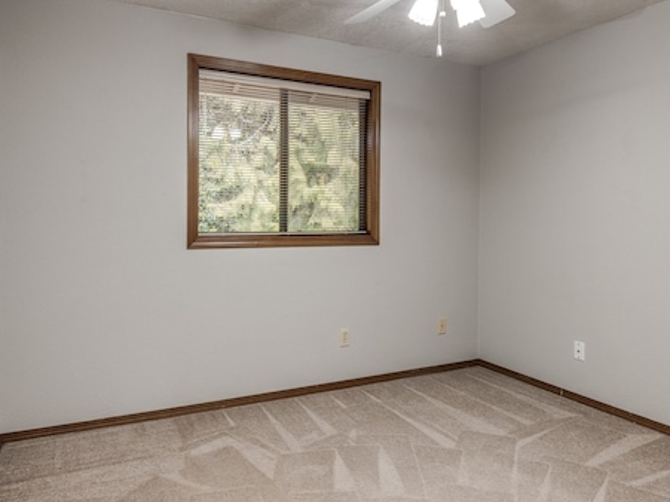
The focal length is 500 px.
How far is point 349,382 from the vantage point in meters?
3.70

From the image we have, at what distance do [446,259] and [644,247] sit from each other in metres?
1.43

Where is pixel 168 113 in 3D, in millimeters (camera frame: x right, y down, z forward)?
(-1022, -845, 3028)

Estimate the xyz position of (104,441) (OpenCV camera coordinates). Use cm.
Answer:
(-124, 102, 272)

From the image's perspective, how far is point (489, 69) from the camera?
163 inches

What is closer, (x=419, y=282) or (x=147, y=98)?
(x=147, y=98)

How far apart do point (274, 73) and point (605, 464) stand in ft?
9.72

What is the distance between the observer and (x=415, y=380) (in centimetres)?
387

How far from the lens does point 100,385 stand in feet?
9.56

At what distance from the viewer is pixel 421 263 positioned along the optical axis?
158 inches

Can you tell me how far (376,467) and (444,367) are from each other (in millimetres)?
1771

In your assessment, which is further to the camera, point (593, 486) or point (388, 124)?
point (388, 124)

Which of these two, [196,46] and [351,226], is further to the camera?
[351,226]

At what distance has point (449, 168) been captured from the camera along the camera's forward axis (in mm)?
4104

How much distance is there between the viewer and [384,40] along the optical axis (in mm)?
3542

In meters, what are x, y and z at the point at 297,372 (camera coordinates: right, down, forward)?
(-0.26, 0.83, 3.52)

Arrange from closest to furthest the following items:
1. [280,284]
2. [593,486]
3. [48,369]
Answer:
[593,486] → [48,369] → [280,284]

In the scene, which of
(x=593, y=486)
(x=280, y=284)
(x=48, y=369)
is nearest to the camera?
(x=593, y=486)

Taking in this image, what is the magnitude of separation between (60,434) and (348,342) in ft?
6.21

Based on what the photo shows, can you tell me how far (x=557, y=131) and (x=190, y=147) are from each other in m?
2.54

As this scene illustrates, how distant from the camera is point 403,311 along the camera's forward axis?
3951 millimetres

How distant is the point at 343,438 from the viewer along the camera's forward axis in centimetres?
280

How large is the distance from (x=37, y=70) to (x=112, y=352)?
5.36 ft
